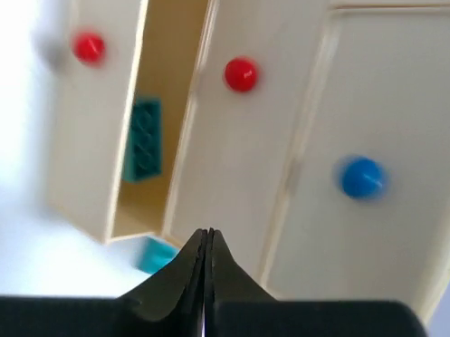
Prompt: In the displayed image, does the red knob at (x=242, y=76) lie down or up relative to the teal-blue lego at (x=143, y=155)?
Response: Up

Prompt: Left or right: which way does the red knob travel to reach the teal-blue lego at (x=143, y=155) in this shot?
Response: Left

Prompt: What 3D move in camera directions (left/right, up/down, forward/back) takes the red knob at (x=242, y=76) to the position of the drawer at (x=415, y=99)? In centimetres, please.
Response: Right by 7.1 centimetres, down by 2.4 centimetres, back by 4.4 centimetres

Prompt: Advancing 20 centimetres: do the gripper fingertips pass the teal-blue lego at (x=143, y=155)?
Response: Yes

